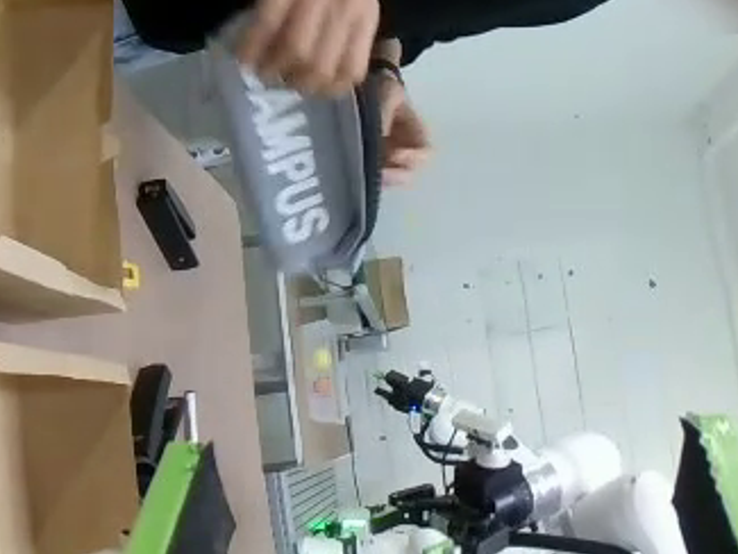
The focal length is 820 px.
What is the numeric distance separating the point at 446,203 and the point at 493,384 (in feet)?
2.867

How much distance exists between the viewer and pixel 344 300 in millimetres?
2500

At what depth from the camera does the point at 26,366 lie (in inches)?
14.70

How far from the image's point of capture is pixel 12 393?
511 millimetres

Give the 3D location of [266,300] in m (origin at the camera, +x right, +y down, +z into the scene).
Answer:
(-0.308, 0.073, 2.468)

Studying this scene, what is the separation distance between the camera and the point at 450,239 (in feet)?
12.432

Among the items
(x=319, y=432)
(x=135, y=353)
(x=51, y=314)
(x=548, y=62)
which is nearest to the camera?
(x=51, y=314)

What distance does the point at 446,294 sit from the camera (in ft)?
12.279

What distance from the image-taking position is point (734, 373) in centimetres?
348.4

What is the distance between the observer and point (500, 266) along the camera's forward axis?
12.244 ft

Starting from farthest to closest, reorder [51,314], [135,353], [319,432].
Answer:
[319,432] → [135,353] → [51,314]

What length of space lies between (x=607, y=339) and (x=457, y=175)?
103.5 cm

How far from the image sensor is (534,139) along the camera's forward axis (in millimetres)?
3836

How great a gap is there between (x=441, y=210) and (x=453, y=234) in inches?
5.20

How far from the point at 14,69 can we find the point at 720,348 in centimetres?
352.8

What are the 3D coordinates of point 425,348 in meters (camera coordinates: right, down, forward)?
(0.253, 0.324, 3.704)

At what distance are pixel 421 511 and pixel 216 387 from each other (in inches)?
11.34

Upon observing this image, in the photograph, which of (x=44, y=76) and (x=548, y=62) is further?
(x=548, y=62)

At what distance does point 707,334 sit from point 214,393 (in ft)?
10.107

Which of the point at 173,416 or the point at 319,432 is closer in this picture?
the point at 173,416

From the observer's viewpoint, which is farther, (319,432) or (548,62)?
(548,62)

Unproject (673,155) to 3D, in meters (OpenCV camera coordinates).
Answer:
(1.458, -0.576, 3.743)

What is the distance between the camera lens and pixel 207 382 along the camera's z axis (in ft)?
3.189
